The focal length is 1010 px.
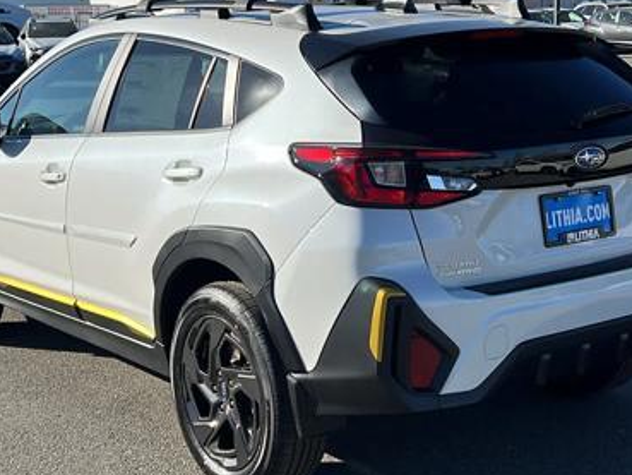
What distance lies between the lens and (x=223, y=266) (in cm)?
352

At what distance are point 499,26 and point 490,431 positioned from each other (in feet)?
5.37

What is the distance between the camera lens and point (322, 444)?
3.45m

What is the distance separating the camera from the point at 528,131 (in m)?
3.27

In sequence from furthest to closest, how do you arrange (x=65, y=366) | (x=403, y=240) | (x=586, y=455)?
(x=65, y=366) > (x=586, y=455) > (x=403, y=240)

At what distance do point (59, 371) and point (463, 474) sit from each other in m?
2.23

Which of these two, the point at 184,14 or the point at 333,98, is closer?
the point at 333,98

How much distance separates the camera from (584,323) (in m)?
3.31

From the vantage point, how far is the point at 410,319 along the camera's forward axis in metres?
3.02

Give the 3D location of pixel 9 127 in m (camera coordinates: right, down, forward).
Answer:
(-1.52, -0.54, 5.03)

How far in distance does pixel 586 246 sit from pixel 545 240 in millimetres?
197

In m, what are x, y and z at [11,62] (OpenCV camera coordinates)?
(-6.93, -3.97, 23.00)

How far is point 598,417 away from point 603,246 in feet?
3.72

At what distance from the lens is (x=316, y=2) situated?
5.00 m

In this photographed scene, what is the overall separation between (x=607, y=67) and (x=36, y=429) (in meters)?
2.75

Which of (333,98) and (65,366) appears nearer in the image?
(333,98)

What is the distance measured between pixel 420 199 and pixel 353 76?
19.7 inches

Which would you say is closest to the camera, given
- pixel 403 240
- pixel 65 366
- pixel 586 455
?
pixel 403 240

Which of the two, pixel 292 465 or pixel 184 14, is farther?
pixel 184 14

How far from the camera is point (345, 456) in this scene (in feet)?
13.0

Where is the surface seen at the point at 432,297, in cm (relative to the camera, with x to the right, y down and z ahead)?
(35, 18, 304)

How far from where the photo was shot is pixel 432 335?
9.94 ft

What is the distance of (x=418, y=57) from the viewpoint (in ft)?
11.0
